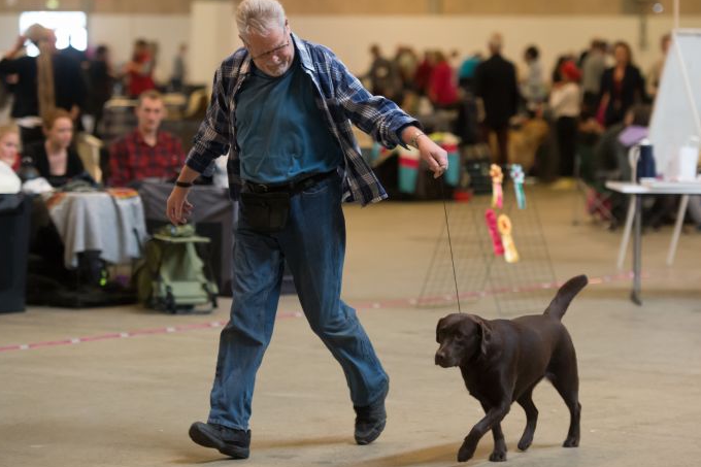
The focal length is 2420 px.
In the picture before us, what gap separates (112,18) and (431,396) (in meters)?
34.8

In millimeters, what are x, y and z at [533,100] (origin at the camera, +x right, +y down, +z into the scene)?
(2444, -1776, 32251)

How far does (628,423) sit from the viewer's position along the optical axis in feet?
28.1

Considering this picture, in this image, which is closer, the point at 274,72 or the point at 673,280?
the point at 274,72

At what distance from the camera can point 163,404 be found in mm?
9064

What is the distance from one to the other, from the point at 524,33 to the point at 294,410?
28992 millimetres

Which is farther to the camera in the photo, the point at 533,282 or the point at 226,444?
the point at 533,282

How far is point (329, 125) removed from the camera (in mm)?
7555

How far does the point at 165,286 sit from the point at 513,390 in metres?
5.58

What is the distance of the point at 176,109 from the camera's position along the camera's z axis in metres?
29.3

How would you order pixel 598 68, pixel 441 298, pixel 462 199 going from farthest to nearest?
pixel 598 68
pixel 462 199
pixel 441 298

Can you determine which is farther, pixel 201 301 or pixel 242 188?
pixel 201 301

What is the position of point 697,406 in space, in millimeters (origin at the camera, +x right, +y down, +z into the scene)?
(1303, 650, 9080)

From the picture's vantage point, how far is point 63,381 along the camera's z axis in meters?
9.77

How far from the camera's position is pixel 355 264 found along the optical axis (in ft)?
54.7

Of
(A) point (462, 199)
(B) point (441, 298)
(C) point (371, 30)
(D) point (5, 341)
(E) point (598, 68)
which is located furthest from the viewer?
(C) point (371, 30)

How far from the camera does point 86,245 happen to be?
13.0 m

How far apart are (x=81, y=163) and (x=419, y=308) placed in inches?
92.5

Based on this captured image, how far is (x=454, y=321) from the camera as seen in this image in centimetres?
716

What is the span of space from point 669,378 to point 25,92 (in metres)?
10.7

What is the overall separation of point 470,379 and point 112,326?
16.6 feet

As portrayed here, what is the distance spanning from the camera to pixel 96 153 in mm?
17545

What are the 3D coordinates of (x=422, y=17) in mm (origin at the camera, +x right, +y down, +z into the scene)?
(1150, -3474, 38740)
